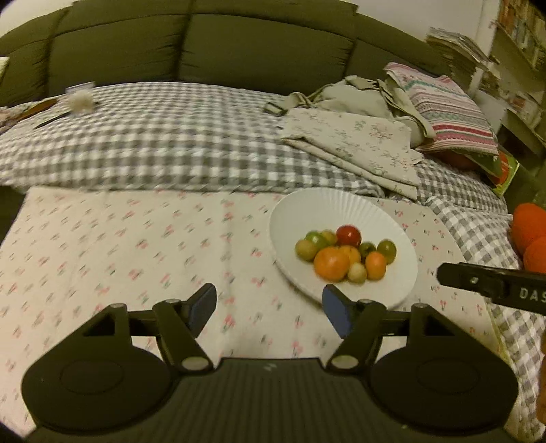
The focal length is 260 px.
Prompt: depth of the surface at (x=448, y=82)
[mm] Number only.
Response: 606

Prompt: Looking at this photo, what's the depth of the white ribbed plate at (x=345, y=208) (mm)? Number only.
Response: 380

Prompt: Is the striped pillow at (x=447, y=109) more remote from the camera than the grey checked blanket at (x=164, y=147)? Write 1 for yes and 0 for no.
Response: 1

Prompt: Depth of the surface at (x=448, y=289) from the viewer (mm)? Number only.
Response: 314

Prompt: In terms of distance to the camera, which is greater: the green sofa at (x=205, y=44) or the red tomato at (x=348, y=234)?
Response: green sofa

